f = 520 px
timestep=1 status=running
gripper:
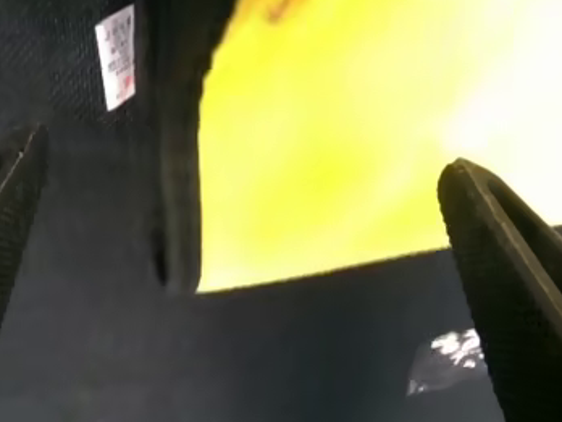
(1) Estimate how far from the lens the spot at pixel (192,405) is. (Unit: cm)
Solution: Around 21.8 cm.
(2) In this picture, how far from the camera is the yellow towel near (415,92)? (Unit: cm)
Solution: Around 17.8 cm.
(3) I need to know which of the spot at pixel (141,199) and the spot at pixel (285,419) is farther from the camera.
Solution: The spot at pixel (285,419).
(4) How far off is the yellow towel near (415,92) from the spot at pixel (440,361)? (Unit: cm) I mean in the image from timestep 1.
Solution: Around 13.7 cm.
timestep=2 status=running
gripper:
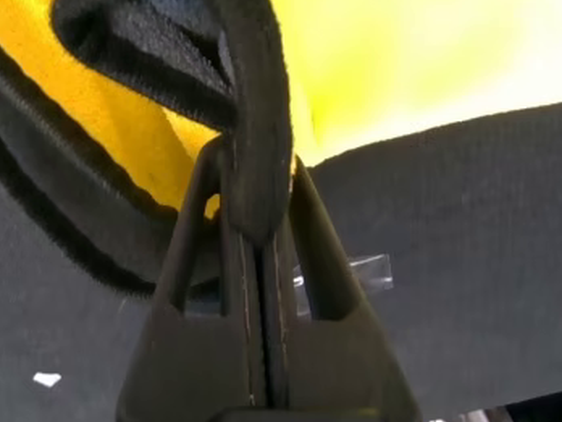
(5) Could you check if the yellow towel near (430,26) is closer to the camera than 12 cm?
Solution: Nope.
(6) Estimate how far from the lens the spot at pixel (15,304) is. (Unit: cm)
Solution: Around 26.2 cm.
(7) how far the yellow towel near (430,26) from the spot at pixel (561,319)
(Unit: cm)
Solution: Around 21.2 cm.
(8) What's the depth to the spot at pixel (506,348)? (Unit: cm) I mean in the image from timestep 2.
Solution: Around 33.7 cm.
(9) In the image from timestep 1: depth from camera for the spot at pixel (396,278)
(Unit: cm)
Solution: Around 22.1 cm.
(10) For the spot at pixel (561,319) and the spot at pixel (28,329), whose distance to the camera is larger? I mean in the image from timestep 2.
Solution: The spot at pixel (561,319).
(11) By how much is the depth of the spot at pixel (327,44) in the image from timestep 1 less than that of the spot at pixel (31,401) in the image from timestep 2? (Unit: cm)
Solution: 14.1 cm.
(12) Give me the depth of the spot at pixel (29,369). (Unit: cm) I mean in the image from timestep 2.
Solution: Around 28.8 cm.
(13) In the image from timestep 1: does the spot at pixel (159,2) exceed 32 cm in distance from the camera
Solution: Nope.
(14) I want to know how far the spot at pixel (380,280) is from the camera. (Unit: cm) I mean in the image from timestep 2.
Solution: Around 29.3 cm.
